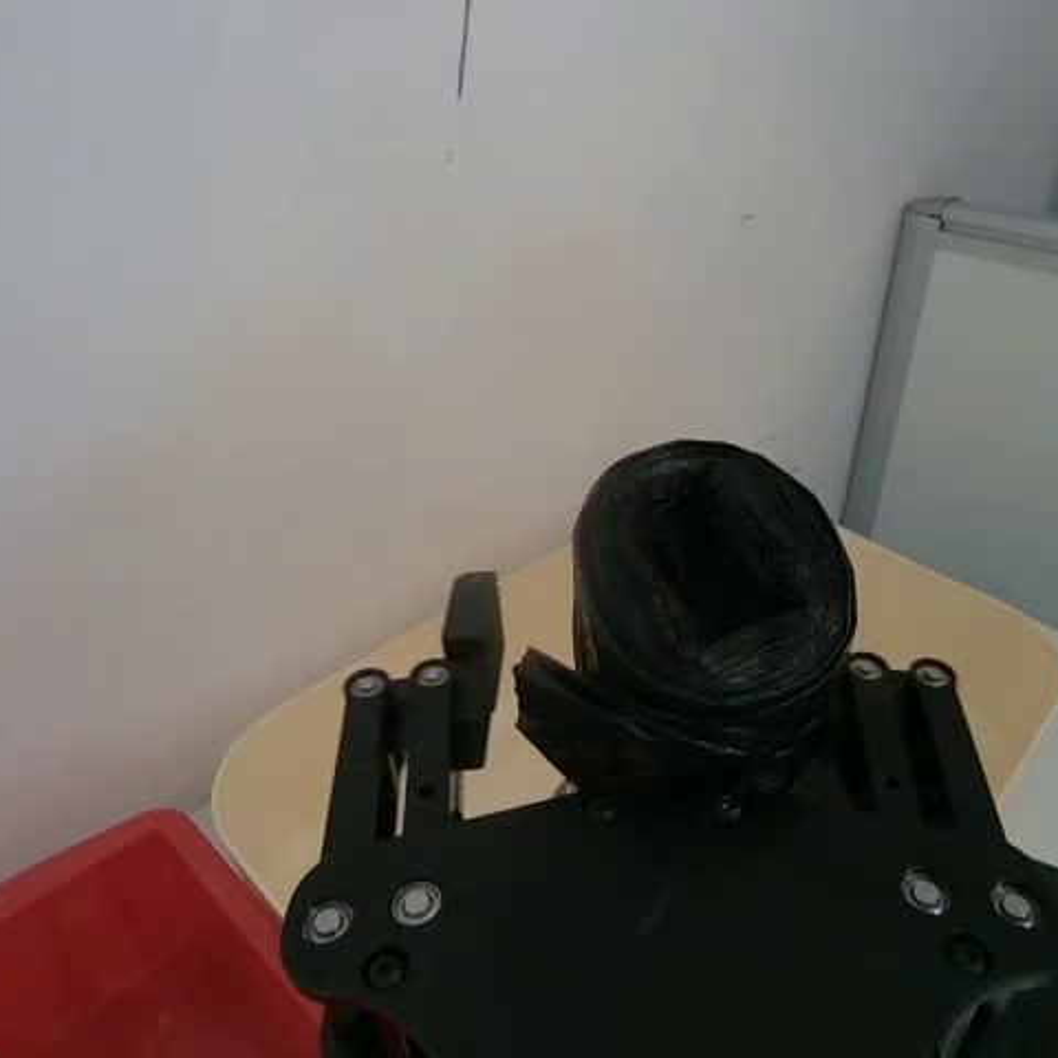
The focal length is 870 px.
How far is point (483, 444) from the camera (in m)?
0.522
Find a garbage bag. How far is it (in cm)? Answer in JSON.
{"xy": [717, 594], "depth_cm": 13.9}
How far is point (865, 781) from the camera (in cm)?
13.5
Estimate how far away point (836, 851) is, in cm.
11.2
